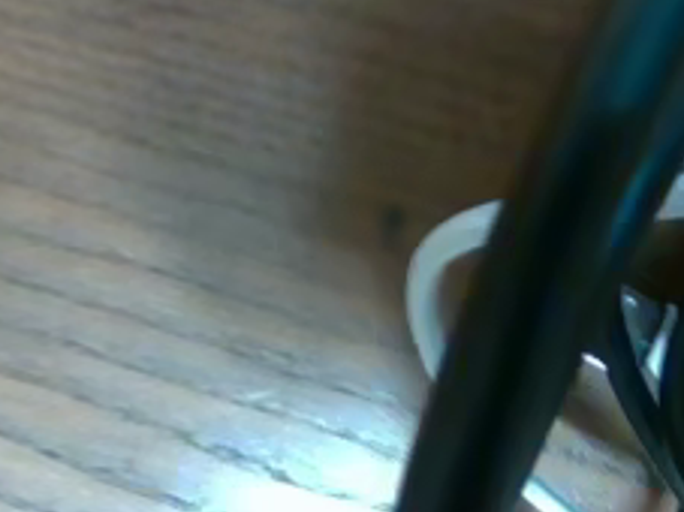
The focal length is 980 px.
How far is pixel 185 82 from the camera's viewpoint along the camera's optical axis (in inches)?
5.57

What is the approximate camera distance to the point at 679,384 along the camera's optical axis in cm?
13.2

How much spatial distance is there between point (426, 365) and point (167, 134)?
0.051 meters

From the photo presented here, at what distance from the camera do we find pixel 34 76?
0.143 meters

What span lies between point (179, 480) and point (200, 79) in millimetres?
60

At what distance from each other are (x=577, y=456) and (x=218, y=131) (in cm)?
7.1

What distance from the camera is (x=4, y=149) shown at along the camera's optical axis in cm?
14.4

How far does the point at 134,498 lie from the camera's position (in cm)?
15.0

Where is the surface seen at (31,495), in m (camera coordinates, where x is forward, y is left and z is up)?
(0.151, 0.049, -0.038)

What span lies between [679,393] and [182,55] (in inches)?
3.28

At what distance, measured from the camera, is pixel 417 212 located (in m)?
0.142

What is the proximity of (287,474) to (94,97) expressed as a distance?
0.063m

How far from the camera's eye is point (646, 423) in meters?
0.132

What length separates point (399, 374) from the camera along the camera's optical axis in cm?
14.5

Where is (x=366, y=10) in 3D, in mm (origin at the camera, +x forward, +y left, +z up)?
(139, -3, 34)

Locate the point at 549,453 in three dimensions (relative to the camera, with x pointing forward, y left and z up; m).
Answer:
(0.145, -0.031, -0.030)

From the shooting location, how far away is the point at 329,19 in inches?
5.49

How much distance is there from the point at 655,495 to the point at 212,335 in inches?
2.76
